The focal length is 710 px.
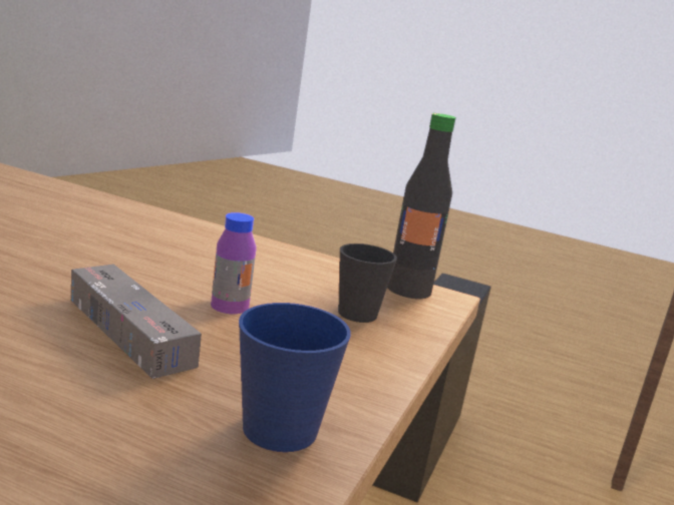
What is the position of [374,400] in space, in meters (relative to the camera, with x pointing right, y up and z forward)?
(0.035, -0.136, 0.649)

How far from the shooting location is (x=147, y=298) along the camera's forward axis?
27.46 inches

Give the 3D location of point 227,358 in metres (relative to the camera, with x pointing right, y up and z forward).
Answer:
(-0.106, -0.102, 0.682)

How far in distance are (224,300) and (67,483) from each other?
313 millimetres

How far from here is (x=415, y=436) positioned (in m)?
1.923

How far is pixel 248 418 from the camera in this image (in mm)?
554

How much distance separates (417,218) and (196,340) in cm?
34.4

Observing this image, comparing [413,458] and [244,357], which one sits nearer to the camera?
[244,357]

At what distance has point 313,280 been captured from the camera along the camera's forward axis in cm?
91.1

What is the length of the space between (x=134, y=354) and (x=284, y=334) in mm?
151

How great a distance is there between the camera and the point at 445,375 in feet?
6.049

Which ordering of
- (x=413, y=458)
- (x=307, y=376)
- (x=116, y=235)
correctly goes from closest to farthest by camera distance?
(x=307, y=376), (x=116, y=235), (x=413, y=458)

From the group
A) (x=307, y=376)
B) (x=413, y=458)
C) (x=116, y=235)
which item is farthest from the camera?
(x=413, y=458)

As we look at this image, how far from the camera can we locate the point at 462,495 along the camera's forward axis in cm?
204.0

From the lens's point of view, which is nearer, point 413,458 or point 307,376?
point 307,376

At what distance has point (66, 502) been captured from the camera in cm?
46.6

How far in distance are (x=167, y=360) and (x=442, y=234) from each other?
1.321ft

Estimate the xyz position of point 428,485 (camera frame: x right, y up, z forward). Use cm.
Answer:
(26.9, -68.3, 206.1)

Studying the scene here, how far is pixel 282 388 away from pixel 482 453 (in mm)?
1890

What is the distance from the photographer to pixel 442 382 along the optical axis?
185.2 centimetres

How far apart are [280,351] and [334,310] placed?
0.322m

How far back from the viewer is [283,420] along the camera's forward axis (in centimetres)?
53.8
